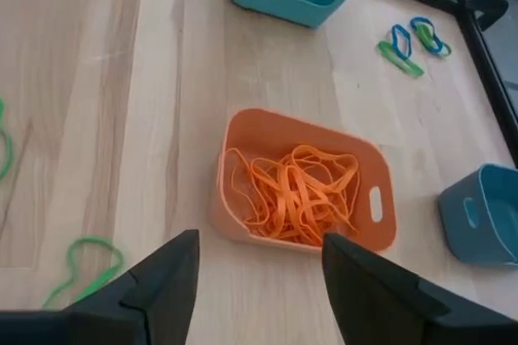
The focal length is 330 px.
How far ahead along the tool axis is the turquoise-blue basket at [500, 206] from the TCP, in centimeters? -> 28.6
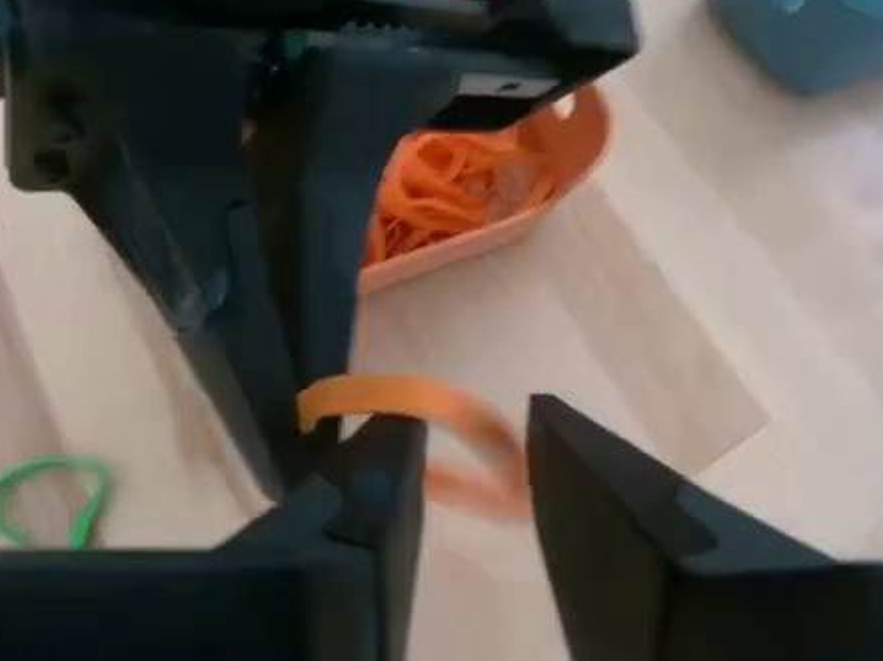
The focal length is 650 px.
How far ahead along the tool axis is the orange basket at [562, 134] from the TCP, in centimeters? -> 16.4
